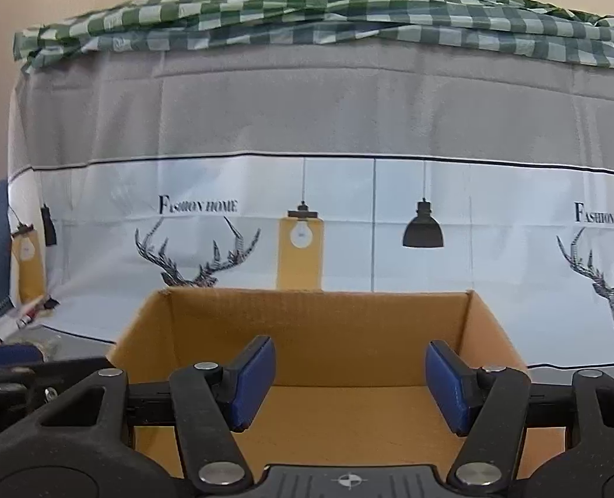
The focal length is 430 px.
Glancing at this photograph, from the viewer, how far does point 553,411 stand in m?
0.079

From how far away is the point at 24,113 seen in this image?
1.868ft

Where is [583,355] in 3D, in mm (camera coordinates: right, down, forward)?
(349, 139, 464)

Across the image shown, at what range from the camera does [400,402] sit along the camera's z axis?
377mm

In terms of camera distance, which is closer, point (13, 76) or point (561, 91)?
point (561, 91)

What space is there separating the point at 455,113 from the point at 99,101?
0.541 metres

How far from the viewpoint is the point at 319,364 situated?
0.391 meters

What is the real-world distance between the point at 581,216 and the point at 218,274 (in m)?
0.537

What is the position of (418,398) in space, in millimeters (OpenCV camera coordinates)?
(102, 140, 380)

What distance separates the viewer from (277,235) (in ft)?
1.973

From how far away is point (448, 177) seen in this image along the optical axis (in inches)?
22.84

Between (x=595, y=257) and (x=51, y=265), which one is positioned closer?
(x=595, y=257)

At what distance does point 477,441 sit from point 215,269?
21.97 inches

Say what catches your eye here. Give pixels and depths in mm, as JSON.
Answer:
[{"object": "deer-and-lamp printed cloth", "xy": [414, 216], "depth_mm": 587}]

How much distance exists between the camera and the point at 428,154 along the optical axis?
582mm

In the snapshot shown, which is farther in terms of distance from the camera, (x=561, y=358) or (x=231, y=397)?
(x=561, y=358)

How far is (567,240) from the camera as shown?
55.1cm

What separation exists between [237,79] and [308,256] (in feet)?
0.901
